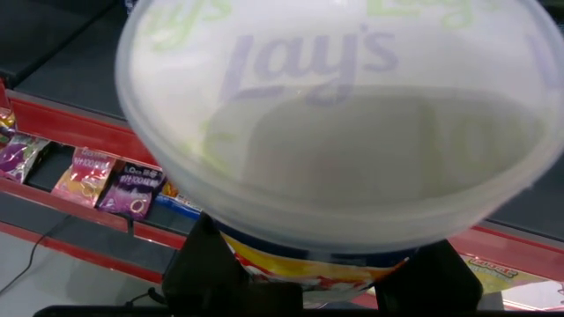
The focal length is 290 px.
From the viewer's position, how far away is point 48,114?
1.023ft

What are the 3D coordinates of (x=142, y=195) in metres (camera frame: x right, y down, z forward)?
(-0.330, 0.087, 0.690)

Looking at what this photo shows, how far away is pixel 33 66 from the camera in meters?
0.348

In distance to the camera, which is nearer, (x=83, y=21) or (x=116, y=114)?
(x=116, y=114)

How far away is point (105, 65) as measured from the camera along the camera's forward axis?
1.172 ft

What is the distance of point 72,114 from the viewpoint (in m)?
0.308

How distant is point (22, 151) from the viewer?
2.343 ft

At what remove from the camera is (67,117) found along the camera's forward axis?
309 millimetres

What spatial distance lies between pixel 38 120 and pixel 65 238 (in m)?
0.923

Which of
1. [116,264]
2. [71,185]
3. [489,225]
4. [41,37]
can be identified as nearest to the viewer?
[489,225]

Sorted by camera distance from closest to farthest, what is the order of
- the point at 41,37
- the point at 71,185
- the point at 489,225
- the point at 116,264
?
the point at 489,225 < the point at 41,37 < the point at 71,185 < the point at 116,264

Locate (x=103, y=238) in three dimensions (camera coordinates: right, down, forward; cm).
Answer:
(-63.3, 28.5, 103.3)

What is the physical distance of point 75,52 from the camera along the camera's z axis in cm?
36.4

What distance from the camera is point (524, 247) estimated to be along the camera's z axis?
0.289 metres

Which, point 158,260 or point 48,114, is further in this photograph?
point 158,260

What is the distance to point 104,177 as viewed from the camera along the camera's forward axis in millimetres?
702

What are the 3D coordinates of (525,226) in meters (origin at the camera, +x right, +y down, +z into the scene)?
(0.241, 0.068, 0.288)

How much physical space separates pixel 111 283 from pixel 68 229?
0.836 ft

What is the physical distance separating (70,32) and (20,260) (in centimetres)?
101.8

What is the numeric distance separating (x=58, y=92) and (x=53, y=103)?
0.064 feet

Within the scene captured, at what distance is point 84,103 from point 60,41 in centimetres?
12.4

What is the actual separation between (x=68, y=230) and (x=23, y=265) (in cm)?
16.9

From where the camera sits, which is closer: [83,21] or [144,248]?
[83,21]
